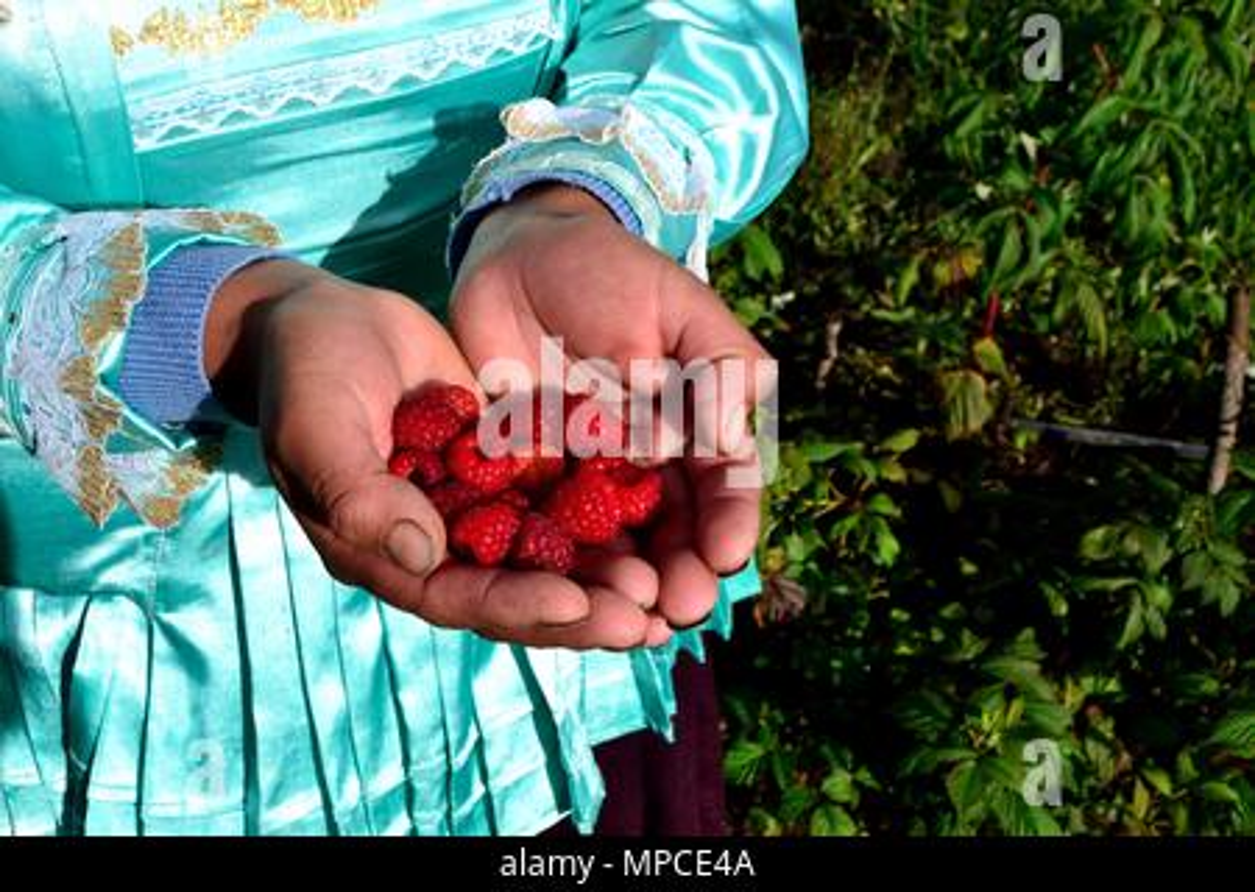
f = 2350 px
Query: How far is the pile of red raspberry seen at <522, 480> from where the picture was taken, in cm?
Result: about 92.7 cm
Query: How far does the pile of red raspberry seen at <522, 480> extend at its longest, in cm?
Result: about 9.9 cm
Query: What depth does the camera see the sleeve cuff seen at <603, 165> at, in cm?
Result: about 88.7 cm
